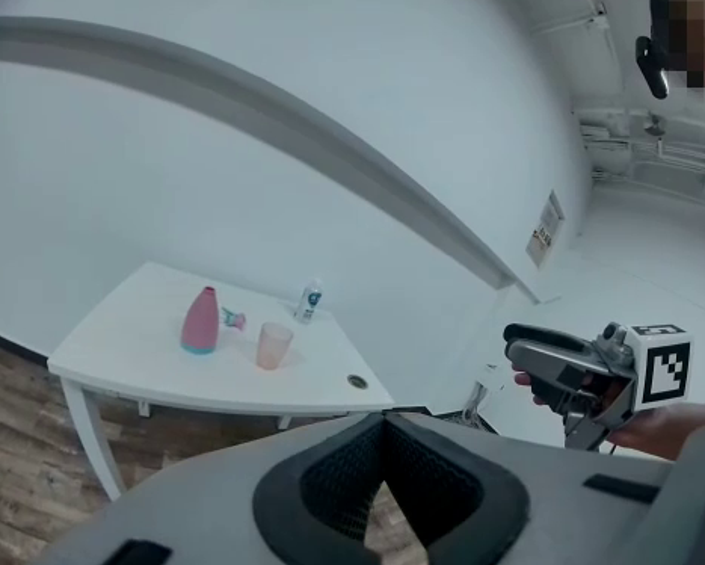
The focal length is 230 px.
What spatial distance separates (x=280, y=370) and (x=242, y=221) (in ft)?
2.073

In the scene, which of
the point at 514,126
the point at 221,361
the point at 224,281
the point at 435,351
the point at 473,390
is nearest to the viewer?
the point at 221,361

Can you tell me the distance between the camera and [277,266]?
1000 mm

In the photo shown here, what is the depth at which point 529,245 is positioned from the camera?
58.98 inches

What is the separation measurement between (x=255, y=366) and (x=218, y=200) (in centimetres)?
66.7

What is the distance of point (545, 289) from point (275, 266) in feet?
8.139

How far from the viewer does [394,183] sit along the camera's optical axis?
1.082 m

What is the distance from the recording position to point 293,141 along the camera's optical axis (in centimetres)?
85.7

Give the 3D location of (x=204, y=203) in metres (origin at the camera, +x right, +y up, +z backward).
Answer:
(-0.576, 0.312, -0.809)

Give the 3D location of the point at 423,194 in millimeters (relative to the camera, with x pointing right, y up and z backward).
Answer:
(340, 442, -1060)

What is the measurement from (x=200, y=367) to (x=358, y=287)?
85.6 cm

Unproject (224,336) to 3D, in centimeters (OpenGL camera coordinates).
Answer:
(-35.2, -14.0, -57.9)

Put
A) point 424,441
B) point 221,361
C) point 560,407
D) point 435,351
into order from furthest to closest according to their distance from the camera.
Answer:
point 435,351, point 221,361, point 560,407, point 424,441

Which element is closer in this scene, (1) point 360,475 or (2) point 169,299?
(1) point 360,475

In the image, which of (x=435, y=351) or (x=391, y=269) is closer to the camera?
(x=391, y=269)

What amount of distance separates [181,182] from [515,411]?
3041 millimetres

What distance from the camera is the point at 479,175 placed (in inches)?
42.15

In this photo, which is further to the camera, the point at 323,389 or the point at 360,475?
the point at 323,389

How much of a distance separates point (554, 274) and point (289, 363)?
2.621 metres

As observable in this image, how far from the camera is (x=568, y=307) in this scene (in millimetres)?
1696

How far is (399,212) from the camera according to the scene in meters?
1.142

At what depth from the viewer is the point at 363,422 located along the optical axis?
0.305ft

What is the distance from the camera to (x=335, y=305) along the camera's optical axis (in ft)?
3.859
